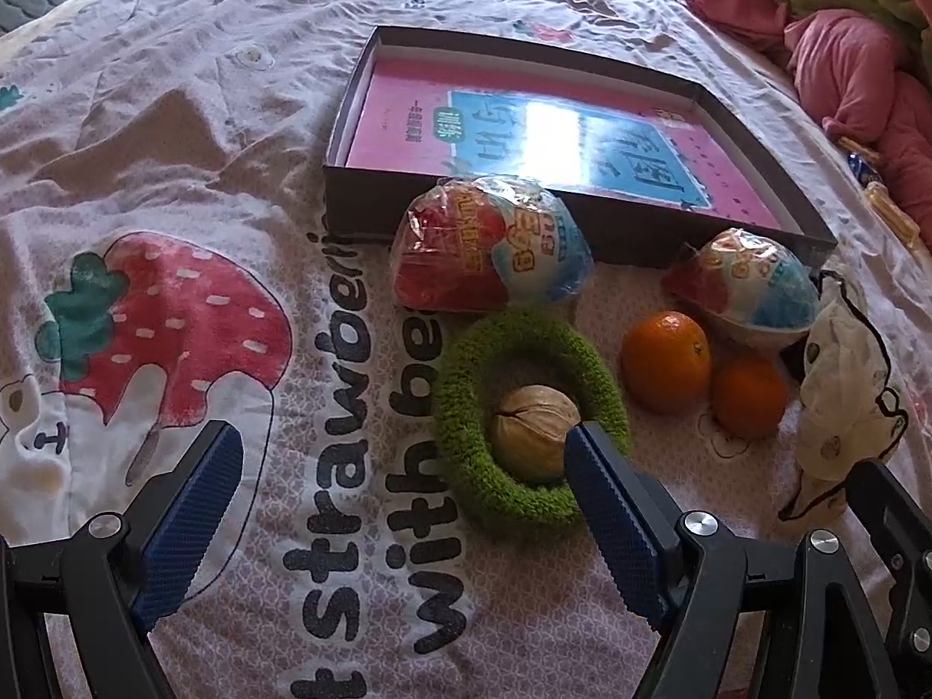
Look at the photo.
- narrower than 3 centimetres, the tied plastic bag at (481,245)? Return a boolean.
- False
- What's the distance from my viewpoint to the walnut at (531,422)? Use a full sentence.
- The walnut at (531,422) has a depth from the camera of 14.2 centimetres.
- How far back from the lens is the bedspread at (97,262)? Use a full sentence.
- Judging by eye, the bedspread at (97,262) is 17.5 centimetres from the camera.
- How far does the tied plastic bag at (481,245) extend at its longest? Use a full sentence.
- Physically, the tied plastic bag at (481,245) is about 6.9 centimetres in length.
